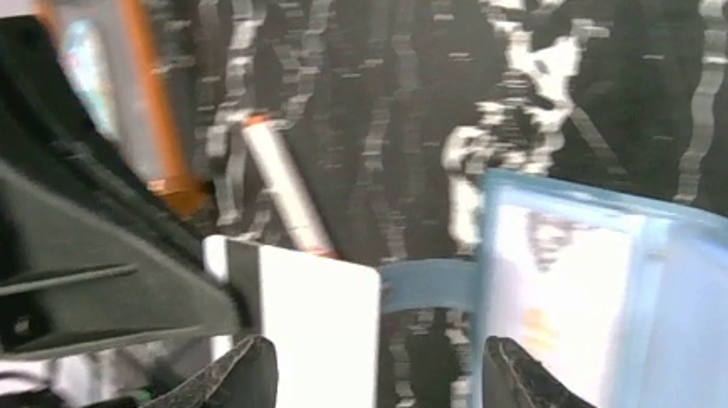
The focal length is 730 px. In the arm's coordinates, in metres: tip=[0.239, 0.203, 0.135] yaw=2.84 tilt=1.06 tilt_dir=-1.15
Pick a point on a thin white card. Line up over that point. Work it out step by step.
Thin white card: pixel (320, 292)
Where the gripper would land: (661, 284)
Error right in the picture ≈ -0.054 m
Error up in the picture ≈ 0.001 m
Picture right, in the arm's axes = (cos(yaw), sin(yaw)) = (cos(2.84), sin(2.84)) = (-0.955, 0.297)
Picture up, in the arm's axes = (-sin(yaw), cos(yaw)) = (-0.297, -0.955)
Move = error right × picture right + error up × picture up = -0.054 × (-0.955, 0.297) + 0.001 × (-0.297, -0.955) = (0.051, -0.017) m
Target = tip + move = (0.239, 0.203) + (0.051, -0.017) = (0.290, 0.186) m
Length of the move = √(0.051² + (-0.017)²) = 0.054 m
Lined up to begin with (within 0.02 m)? 0.054 ≥ 0.02, so no
